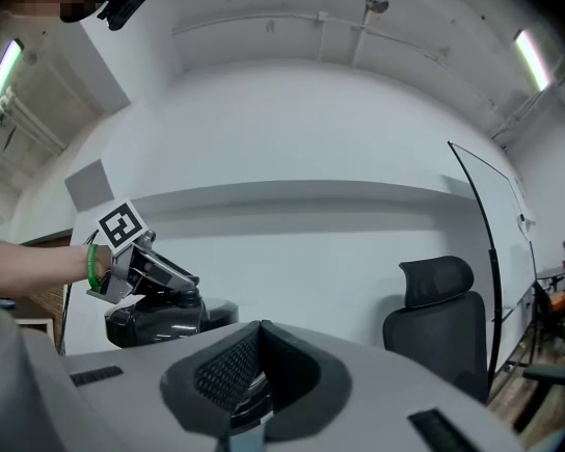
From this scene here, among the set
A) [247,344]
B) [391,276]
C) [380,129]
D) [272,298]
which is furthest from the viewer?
[380,129]

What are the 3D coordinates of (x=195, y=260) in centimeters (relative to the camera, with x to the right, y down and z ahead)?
(-36.8, 14.2, 59.2)

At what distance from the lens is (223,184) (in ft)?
1.783

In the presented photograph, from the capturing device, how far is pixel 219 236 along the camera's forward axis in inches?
25.12

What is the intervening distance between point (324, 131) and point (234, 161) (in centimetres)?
43.7

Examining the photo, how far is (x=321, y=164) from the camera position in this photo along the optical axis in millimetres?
598

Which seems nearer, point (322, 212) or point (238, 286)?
point (238, 286)

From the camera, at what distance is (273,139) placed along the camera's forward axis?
0.635m

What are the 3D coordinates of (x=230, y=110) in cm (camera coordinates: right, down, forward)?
(-25.5, -61.3, 70.5)

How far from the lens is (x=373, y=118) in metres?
0.772

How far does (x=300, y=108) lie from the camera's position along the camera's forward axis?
742 mm

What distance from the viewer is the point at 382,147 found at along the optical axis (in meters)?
0.678

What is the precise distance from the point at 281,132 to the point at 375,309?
0.849m

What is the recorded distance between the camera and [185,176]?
0.549 meters

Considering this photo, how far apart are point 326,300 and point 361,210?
0.446m

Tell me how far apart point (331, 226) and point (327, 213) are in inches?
2.39

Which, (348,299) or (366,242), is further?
(366,242)

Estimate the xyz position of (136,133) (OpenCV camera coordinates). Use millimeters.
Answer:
(-761, -532, 579)

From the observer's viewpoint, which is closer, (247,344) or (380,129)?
(247,344)

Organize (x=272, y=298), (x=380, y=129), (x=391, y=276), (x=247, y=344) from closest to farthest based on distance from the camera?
(x=247, y=344) → (x=272, y=298) → (x=391, y=276) → (x=380, y=129)

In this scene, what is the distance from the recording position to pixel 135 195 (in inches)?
20.11

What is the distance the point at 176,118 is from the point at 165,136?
138mm

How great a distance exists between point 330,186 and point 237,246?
449 millimetres
